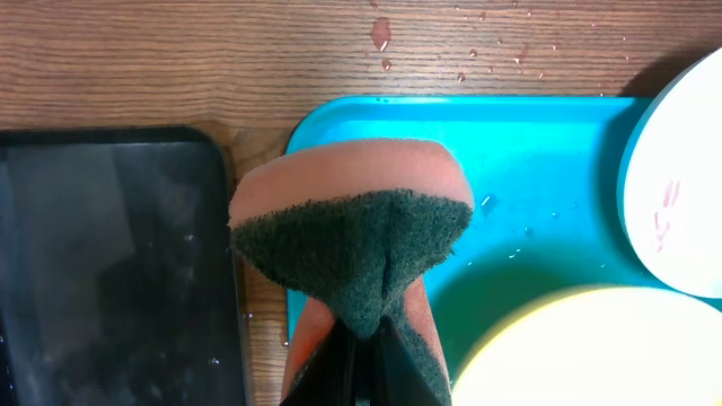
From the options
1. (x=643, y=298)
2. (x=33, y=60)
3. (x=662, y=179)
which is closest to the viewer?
(x=643, y=298)

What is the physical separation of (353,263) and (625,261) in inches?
11.19

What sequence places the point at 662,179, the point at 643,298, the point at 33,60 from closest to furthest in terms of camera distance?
1. the point at 643,298
2. the point at 33,60
3. the point at 662,179

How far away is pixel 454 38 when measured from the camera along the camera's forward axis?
251 millimetres

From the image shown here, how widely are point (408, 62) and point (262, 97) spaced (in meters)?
0.10

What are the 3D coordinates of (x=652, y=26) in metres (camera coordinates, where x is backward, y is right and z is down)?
(-0.258, 0.206, -0.126)

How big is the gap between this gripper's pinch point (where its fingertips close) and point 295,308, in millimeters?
174

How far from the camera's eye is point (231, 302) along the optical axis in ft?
0.88

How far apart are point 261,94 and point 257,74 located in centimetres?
1.3

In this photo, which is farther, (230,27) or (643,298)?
(230,27)

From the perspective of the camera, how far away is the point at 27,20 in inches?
9.12

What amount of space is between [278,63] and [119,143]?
0.12 meters

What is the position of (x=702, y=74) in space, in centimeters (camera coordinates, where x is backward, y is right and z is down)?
(-23.4, 21.9, -8.3)

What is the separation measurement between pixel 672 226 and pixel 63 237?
441 mm

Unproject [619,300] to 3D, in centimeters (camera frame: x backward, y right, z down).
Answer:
(-20.1, 14.3, 5.4)

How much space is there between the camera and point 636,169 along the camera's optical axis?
251mm

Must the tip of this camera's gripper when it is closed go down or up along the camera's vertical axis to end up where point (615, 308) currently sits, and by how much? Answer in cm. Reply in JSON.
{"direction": "down", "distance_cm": 2.5}

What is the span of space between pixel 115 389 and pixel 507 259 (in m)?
0.31

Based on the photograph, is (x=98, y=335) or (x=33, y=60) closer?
(x=33, y=60)

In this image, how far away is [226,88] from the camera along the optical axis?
246mm

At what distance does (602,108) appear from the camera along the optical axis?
0.25 metres

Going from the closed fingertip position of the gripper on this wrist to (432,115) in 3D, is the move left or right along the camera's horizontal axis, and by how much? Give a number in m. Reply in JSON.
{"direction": "right", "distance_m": 0.049}

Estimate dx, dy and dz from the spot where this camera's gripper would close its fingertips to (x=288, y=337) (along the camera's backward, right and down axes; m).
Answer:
(-0.169, -0.053, 0.063)

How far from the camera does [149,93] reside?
0.24 meters

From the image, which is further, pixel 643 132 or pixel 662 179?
pixel 662 179

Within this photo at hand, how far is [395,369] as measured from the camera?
0.07 metres

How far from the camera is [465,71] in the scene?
0.836ft
